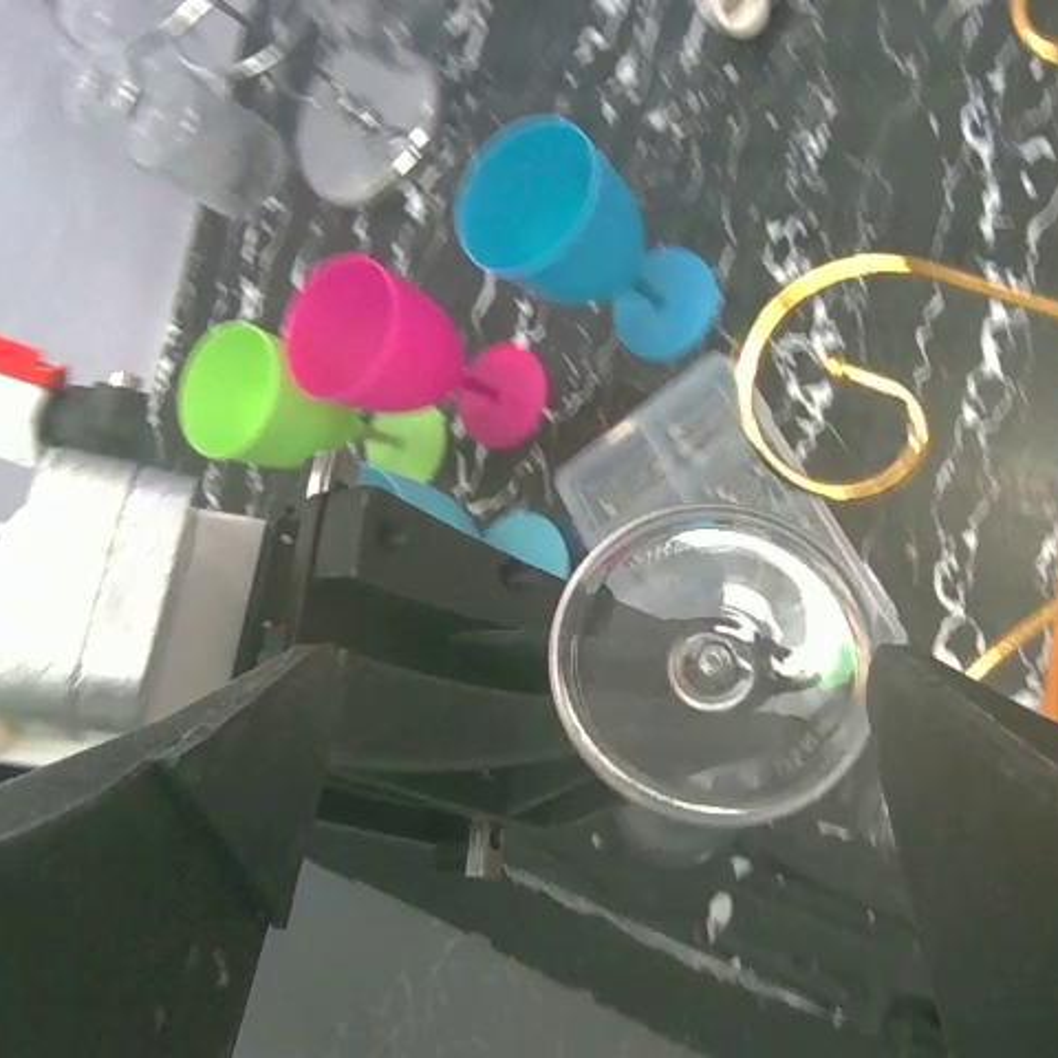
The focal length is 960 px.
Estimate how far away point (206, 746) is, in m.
0.100
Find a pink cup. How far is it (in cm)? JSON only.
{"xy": [402, 340], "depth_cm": 52.4}
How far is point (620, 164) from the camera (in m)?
0.657
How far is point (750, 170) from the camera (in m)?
0.610
